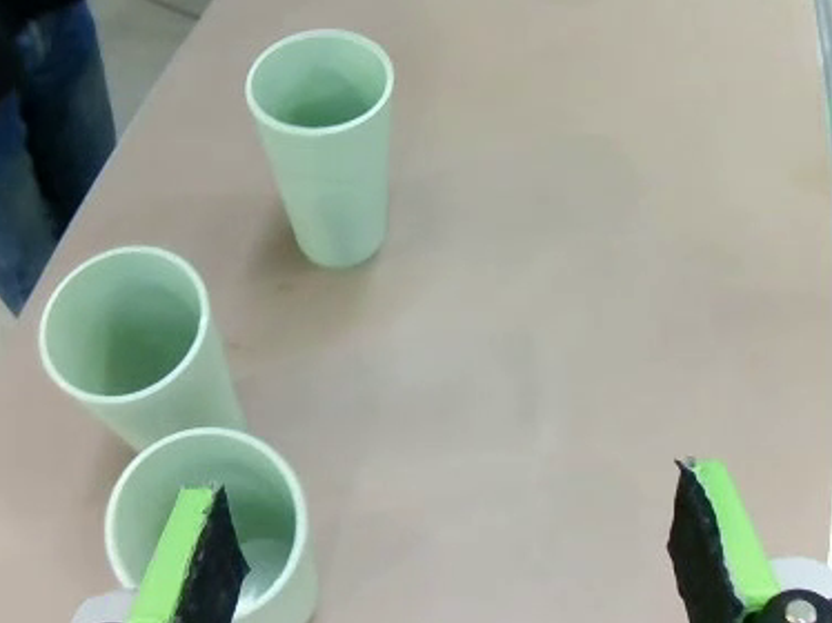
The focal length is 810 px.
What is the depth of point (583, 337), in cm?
55.3
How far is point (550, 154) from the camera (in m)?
0.645
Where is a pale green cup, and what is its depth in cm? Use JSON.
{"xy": [317, 85], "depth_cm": 51.8}
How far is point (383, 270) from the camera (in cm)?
58.6
